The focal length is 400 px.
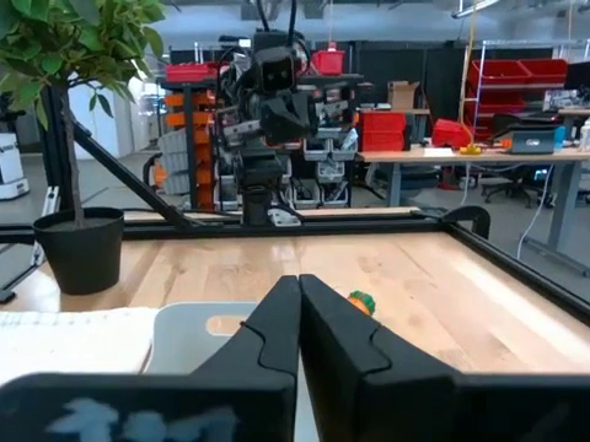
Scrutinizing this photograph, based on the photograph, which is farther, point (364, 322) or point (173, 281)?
point (173, 281)

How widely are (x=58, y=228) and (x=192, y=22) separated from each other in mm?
3838

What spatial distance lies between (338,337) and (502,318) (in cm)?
47.1

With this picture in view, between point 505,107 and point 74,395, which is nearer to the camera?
point 74,395

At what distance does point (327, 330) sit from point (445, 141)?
245.5 cm

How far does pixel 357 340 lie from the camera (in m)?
0.07

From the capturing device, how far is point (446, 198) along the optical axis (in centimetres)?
349.4

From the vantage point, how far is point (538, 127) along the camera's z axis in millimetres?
2207

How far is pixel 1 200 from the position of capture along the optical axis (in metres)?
3.46

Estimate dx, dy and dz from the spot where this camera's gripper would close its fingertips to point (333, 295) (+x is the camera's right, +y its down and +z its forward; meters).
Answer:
(0.009, -0.002, -0.020)

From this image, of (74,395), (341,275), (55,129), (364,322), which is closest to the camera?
(74,395)

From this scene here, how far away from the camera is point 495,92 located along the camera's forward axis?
3728 mm

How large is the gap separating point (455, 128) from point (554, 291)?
6.486ft

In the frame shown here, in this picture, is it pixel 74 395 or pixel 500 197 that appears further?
pixel 500 197

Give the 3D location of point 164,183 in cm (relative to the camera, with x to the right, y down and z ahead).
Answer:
(-99.0, -28.2, 290.7)

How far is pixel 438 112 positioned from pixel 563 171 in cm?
140.7

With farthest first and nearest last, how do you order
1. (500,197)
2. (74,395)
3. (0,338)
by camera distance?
1. (500,197)
2. (0,338)
3. (74,395)

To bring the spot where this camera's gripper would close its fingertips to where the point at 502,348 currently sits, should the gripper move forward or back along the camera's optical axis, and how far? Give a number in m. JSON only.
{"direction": "forward", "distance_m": 0.309}

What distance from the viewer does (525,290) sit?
0.54m

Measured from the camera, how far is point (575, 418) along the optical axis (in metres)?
0.04

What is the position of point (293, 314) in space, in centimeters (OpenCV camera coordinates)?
(-0.1, 1.8, 7.8)

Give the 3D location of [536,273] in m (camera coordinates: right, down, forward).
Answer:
(0.316, 0.069, 0.553)

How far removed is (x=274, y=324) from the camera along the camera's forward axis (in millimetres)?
73

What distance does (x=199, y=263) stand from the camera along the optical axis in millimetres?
599

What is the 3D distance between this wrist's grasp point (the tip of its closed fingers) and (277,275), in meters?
0.46

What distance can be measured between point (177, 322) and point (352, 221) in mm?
489

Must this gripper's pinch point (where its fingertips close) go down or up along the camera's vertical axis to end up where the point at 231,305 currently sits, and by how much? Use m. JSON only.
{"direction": "down", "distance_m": 0.054}
